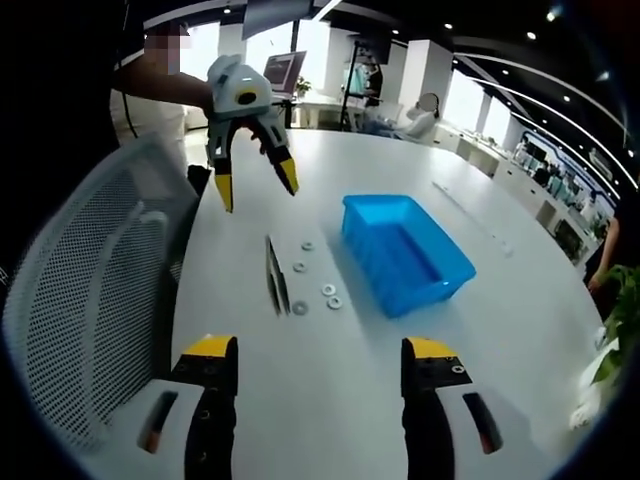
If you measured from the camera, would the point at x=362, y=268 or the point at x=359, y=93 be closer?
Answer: The point at x=362, y=268.
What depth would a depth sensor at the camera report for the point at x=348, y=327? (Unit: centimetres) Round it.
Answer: About 20 cm.
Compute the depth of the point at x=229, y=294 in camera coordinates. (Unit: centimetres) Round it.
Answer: About 21 cm.
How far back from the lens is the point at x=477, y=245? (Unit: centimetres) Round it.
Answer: About 33 cm.
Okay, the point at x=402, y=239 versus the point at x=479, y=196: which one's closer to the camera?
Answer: The point at x=402, y=239.
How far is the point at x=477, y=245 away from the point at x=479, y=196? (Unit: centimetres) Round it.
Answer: About 33 cm.
